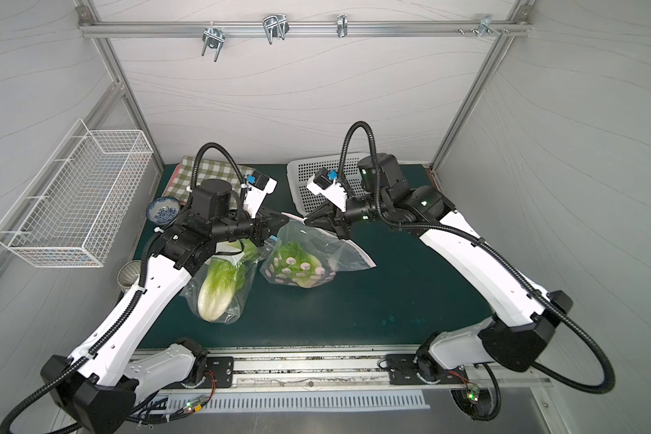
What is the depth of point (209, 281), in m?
0.828
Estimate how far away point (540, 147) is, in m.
0.757
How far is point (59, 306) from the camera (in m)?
0.706
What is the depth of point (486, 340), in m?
0.466
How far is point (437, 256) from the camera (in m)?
0.485
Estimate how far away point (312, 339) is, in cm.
80.7
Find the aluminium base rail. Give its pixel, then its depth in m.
(276, 368), 0.764 m
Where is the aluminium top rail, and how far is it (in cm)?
(293, 27), 79.3 cm
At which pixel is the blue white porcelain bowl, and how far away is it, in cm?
(164, 213), 106.7 cm
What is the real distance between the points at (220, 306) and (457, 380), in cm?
64.8
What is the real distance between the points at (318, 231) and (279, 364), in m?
0.402
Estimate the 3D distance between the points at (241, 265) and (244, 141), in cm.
52.1
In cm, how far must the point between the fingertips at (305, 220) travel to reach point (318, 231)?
3.7
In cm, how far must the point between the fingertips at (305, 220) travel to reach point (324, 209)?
7.1
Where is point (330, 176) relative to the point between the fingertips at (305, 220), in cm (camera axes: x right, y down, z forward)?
4.2, -9.5, -10.0
